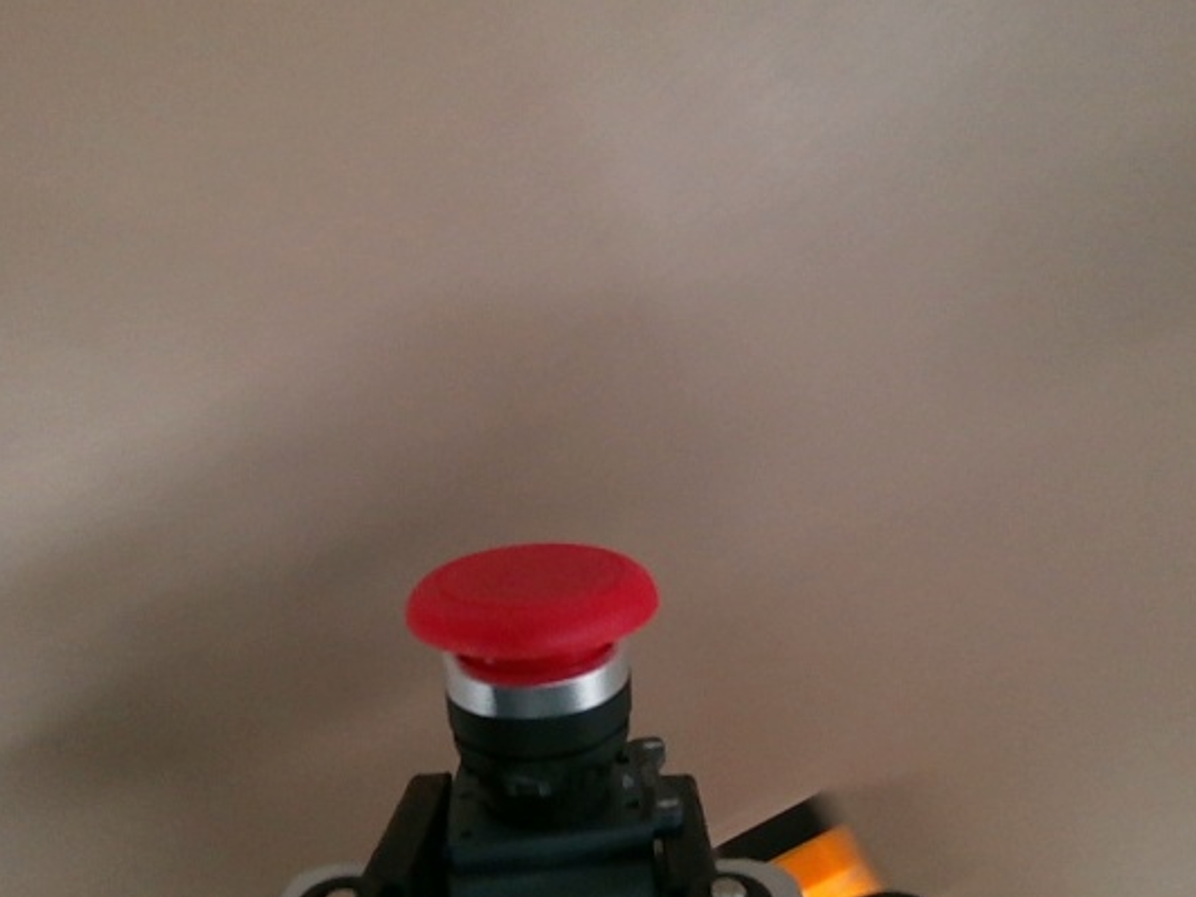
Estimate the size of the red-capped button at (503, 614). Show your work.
Actual size ≈ 3.6 cm
Edges: (408, 614), (650, 614)
Apparent size = 650 - 408 = 242 px
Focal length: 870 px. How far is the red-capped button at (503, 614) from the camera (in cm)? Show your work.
Depth = focal length * actual size / apparent size = 870 * 3.6 / 242 = 12.9 cm
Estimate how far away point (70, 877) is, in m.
0.497
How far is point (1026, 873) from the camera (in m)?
0.492
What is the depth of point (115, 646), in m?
0.456
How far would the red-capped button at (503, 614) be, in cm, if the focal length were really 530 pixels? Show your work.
Depth = focal length * actual size / apparent size = 530 * 3.6 / 242 = 7.9 cm
